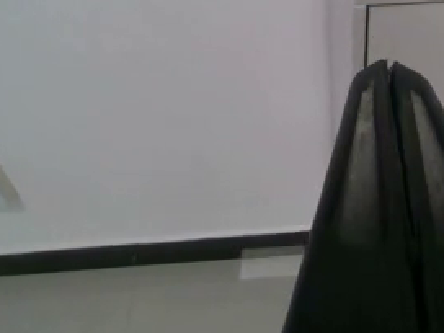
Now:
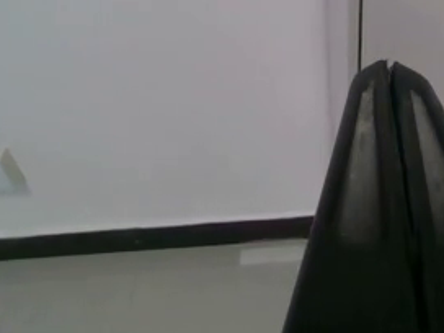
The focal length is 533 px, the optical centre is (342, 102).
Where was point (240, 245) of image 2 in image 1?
[240, 260]
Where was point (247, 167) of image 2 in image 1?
[247, 182]
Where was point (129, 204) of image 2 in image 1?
[126, 220]
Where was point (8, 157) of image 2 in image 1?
[1, 174]
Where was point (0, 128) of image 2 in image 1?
out of view
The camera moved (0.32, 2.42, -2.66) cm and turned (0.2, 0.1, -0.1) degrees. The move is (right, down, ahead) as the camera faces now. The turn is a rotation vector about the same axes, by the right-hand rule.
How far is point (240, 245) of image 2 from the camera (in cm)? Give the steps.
In image 1: (240, 260)
Lens distortion: small
Corrected for the turn = (240, 260) rotated by (-0.2, -0.1, 0.1) degrees = (239, 262)
Parallax in y = 262 - 245 = 17 px
Pixels from centre = 262 - 102 = 160 px
Depth = (focal length * move down - pixels from centre * move ahead) / parallax = (533 * 2.42 - 160 * (-2.66)) / 17 = (1289.86 - (-425.6)) / 17 = 1715.46 / 17 = 100.9 cm
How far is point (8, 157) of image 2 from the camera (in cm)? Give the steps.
In image 1: (1, 174)
Lens distortion: small
Corrected for the turn = (1, 174) rotated by (-0.2, -0.1, 0.1) degrees = (-1, 175)
Parallax in y = 175 - 157 = 18 px
Pixels from centre = 175 - 102 = 73 px
Depth = (focal length * move down - pixels from centre * move ahead) / parallax = (533 * 2.42 - 73 * (-2.66)) / 18 = (1289.86 - (-194.18)) / 18 = 1484.04 / 18 = 82.4 cm
